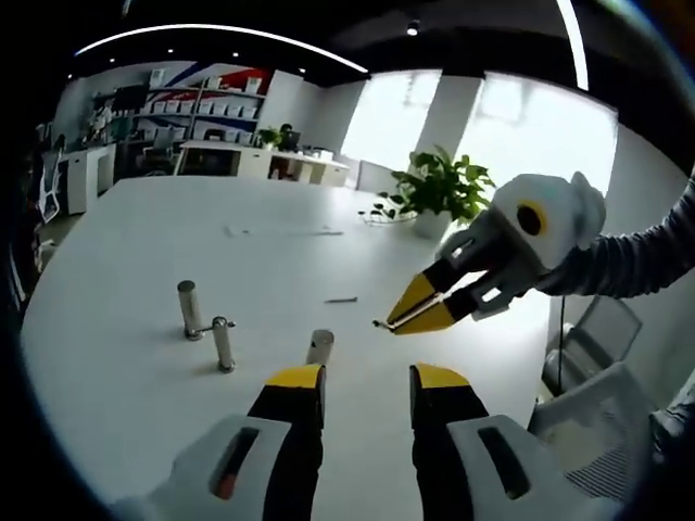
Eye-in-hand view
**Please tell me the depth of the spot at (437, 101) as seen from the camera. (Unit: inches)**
about 94.5 inches

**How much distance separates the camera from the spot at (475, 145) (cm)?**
about 224.7 centimetres

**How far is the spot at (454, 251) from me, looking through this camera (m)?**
about 0.181 metres

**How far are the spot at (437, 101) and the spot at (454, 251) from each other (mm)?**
about 3253 millimetres

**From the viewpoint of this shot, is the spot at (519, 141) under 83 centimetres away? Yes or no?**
no

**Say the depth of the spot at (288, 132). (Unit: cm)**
about 316.7 centimetres

